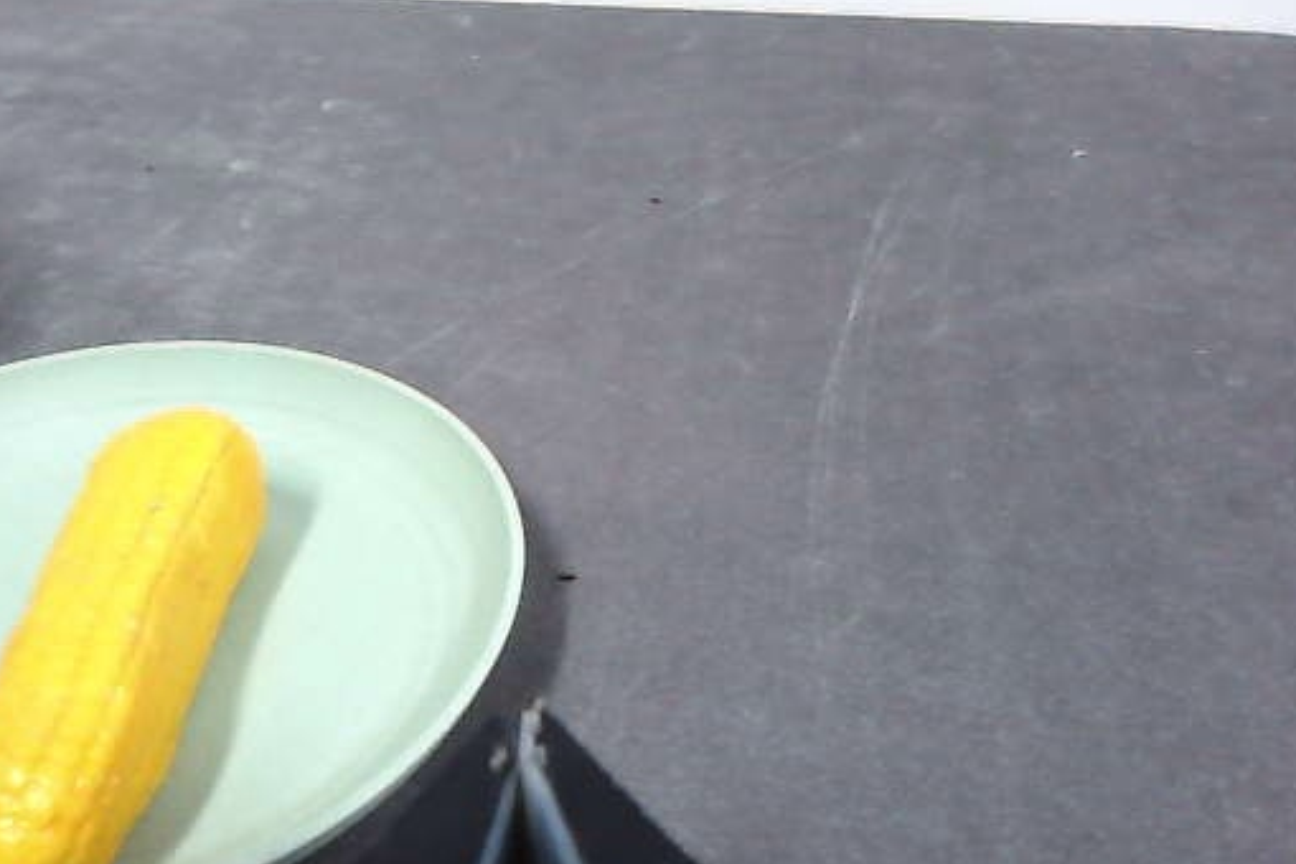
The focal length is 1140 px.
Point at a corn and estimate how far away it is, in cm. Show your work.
Position in the image: (74, 733)
Edge pixels: (20, 619), (195, 694)
Apparent size = √((195 - 20)² + (694 - 619)²) = 190 px
True size ≈ 3.9 cm
Depth = focal length × true size / apparent size = 1140 × 3.9 / 190 = 23.4 cm
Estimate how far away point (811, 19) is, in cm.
68.9
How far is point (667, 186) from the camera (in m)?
0.50
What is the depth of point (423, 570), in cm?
29.5
